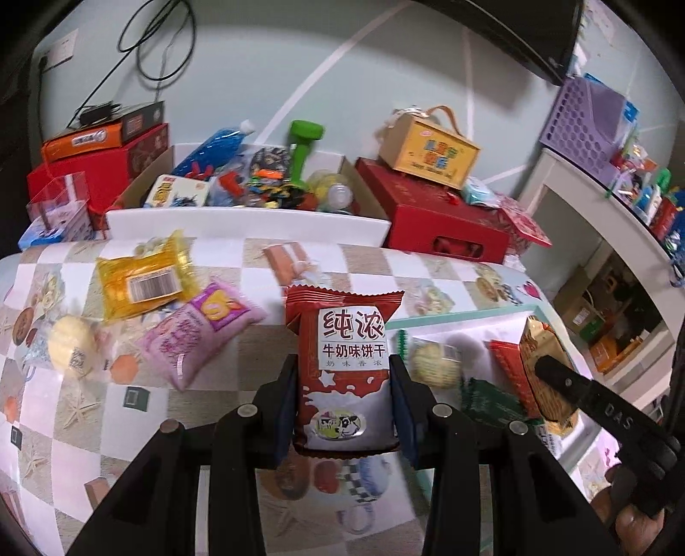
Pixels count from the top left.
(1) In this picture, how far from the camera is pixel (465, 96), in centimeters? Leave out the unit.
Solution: 50.4
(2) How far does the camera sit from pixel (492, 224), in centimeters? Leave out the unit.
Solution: 52.7
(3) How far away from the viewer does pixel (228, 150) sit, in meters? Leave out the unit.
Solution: 0.445
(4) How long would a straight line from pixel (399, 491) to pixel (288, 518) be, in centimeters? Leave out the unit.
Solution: 8.9
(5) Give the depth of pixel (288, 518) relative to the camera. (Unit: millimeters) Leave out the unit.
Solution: 121
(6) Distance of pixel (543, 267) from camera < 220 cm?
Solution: yes
